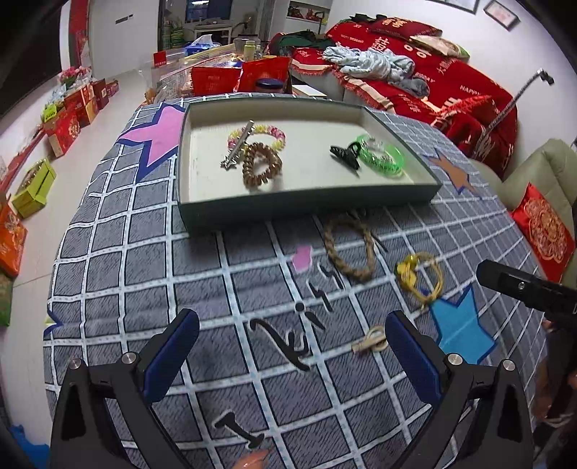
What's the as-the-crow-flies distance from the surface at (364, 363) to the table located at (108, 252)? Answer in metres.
0.220 m
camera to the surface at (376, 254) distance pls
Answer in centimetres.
18.6 cm
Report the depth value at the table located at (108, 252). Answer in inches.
5.6 in
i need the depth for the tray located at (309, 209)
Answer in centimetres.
18.6 cm
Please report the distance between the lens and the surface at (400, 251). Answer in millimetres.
194 mm
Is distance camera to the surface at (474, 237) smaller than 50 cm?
yes
